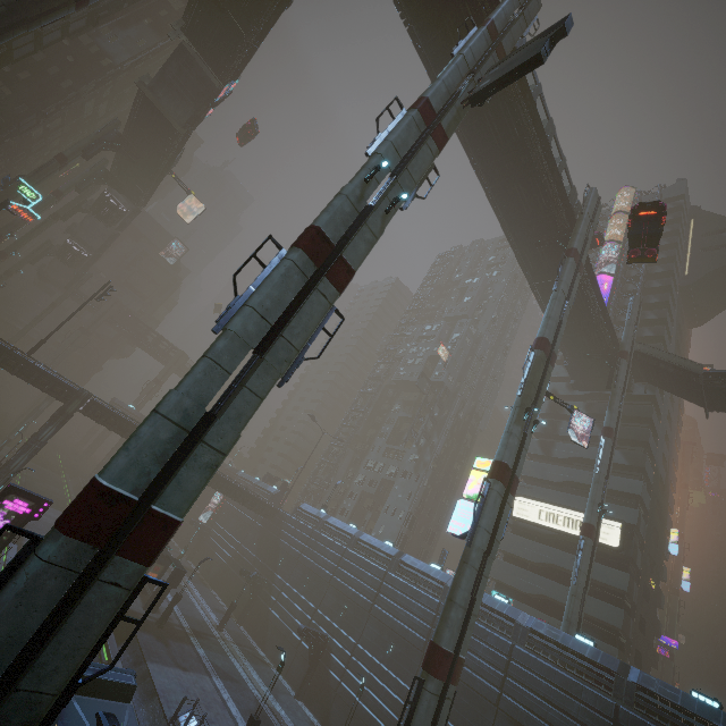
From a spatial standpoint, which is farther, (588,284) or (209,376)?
(588,284)

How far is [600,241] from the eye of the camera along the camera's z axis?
122ft

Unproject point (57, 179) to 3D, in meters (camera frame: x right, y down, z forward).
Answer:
(-50.16, -30.06, 59.56)

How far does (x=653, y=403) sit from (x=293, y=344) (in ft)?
155

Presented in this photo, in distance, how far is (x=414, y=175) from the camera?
14875 millimetres

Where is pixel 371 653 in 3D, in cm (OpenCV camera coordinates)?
(71, 2416, 3014)

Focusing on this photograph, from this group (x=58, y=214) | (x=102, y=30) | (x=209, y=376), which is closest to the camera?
(x=209, y=376)

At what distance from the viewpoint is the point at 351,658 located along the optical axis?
1200 inches

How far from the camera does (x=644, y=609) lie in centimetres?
3600

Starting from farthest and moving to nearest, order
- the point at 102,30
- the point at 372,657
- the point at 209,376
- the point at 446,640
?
the point at 102,30
the point at 372,657
the point at 446,640
the point at 209,376

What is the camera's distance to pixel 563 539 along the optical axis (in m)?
38.2

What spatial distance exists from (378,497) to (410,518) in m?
7.53

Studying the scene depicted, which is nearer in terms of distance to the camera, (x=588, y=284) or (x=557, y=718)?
(x=557, y=718)

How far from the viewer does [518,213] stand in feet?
103

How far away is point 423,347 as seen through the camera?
72125mm

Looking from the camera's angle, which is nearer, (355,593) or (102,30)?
(355,593)

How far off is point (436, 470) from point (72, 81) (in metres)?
69.7

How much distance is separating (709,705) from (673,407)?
127 feet

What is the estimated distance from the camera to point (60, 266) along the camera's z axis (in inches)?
2662

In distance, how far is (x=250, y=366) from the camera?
9930 mm

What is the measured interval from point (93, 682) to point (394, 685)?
23.8 m

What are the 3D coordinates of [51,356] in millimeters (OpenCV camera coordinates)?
(-58278, -1168, 67938)

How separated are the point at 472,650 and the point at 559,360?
3868 centimetres
